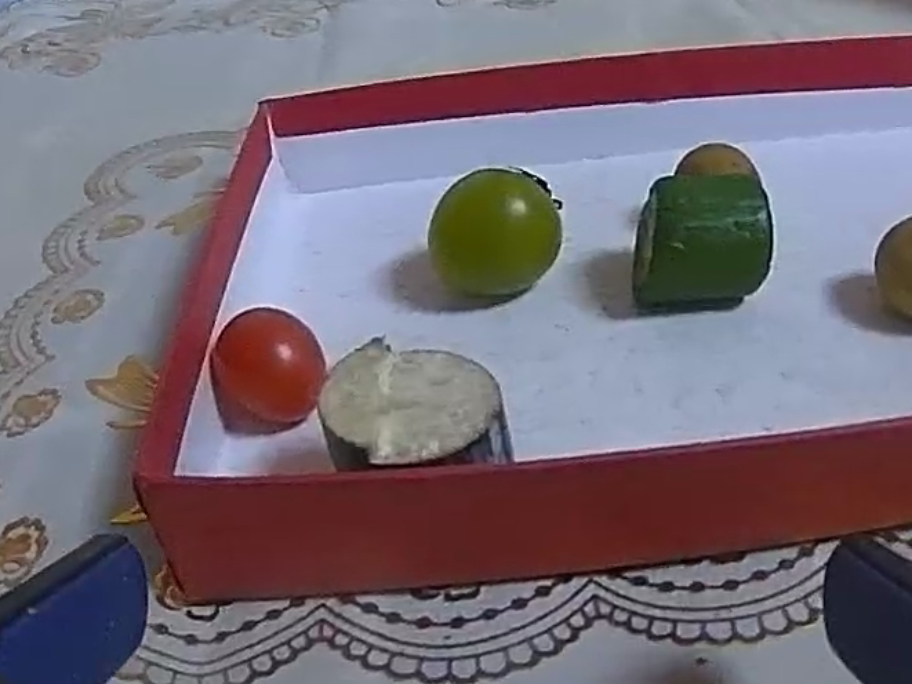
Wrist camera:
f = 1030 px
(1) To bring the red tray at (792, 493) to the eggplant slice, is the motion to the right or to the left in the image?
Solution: left
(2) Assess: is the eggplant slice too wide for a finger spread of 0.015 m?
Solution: Yes
